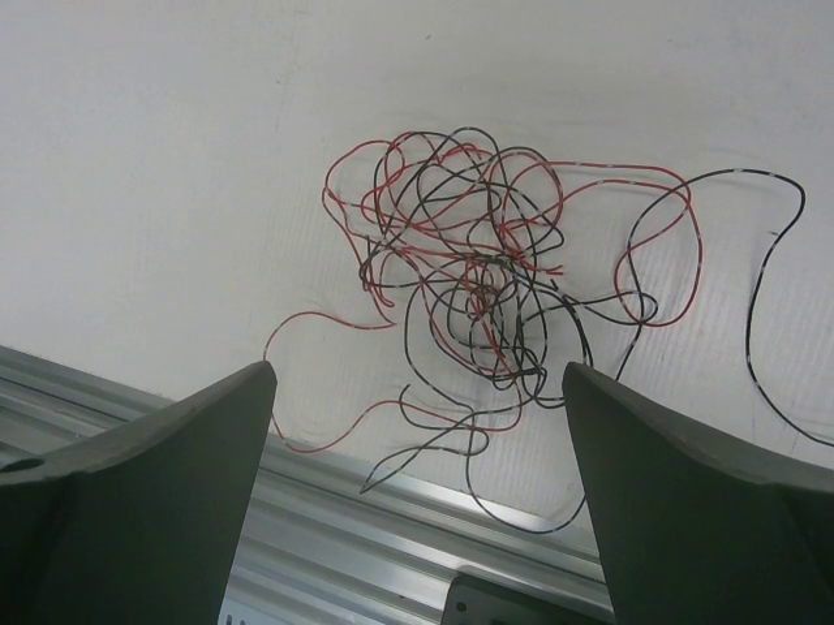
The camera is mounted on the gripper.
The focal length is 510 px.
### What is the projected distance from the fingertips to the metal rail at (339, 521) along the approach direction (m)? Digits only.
0.028

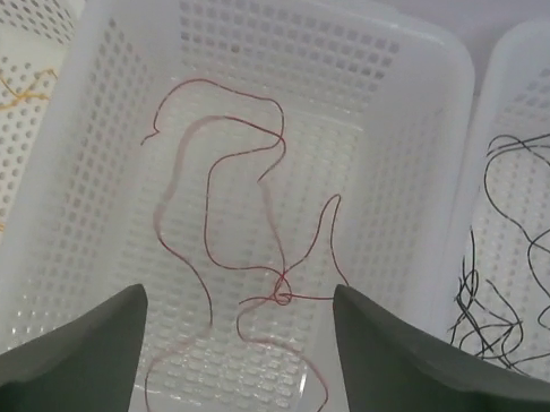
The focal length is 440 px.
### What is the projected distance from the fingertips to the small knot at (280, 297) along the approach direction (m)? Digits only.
0.126

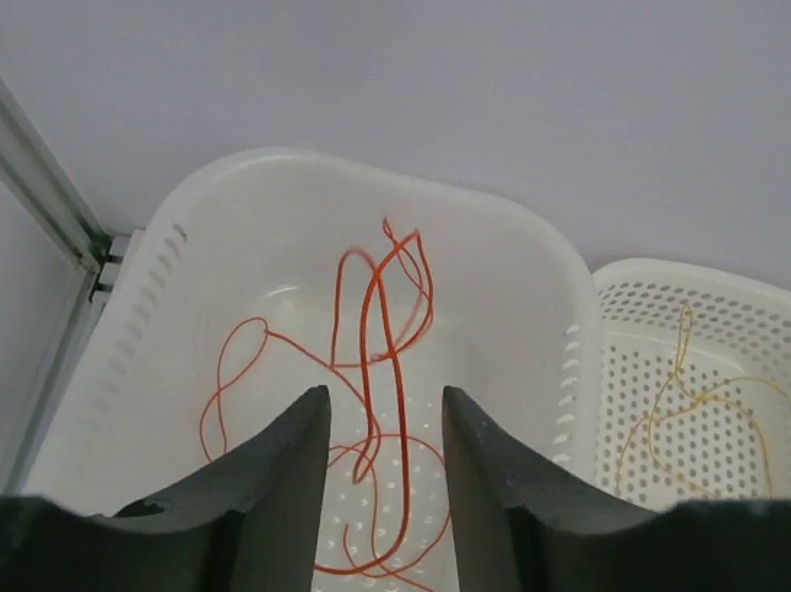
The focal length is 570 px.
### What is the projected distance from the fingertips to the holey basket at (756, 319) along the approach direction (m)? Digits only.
0.226

